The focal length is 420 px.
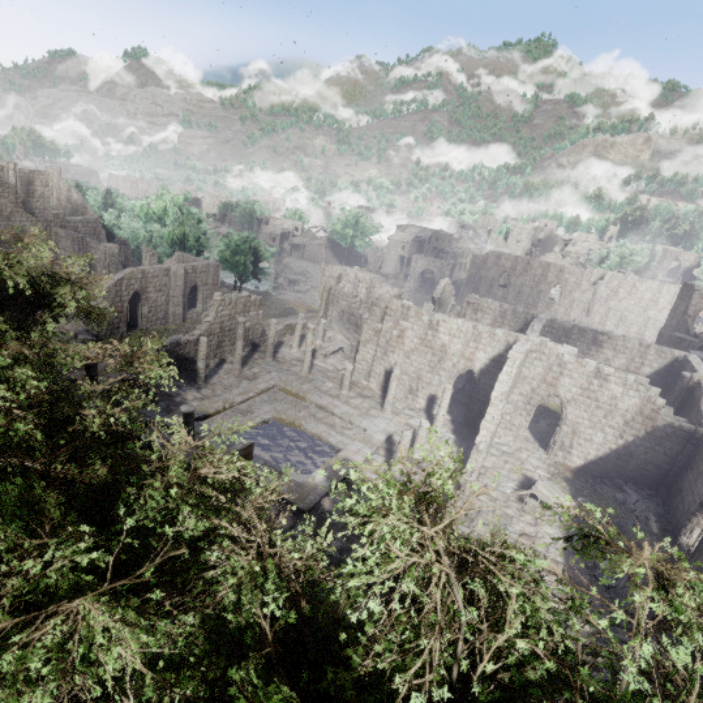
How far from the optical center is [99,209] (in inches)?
2735

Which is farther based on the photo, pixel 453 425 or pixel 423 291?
pixel 423 291

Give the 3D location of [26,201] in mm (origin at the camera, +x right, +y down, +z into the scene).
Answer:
(-41554, -19169, 51537)

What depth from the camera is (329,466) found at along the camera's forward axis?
21.0 metres

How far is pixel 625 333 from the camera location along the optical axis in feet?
210

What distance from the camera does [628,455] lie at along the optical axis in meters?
24.5

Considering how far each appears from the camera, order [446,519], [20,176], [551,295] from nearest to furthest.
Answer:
[446,519], [20,176], [551,295]

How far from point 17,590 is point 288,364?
28.6 metres

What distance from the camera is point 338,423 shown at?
86.2ft

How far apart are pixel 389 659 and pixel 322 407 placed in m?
22.9

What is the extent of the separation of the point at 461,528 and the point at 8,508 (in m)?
18.1

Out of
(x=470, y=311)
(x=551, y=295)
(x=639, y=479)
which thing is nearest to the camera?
(x=639, y=479)

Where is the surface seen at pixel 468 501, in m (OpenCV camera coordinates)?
(1.30, 1.67, 4.72)

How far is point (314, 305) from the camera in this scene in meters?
55.5

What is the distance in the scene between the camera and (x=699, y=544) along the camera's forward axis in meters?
18.0

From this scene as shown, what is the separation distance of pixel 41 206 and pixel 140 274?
99.2 feet

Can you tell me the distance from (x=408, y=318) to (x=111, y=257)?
111ft

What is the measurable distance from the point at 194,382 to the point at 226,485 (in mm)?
20495

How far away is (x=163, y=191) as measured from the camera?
58.6 m

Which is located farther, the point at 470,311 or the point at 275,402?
the point at 470,311

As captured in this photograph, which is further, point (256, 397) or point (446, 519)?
point (256, 397)

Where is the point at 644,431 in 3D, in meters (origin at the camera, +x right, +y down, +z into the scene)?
(16.16, 4.40, 23.79)

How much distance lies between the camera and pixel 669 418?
23.1 metres
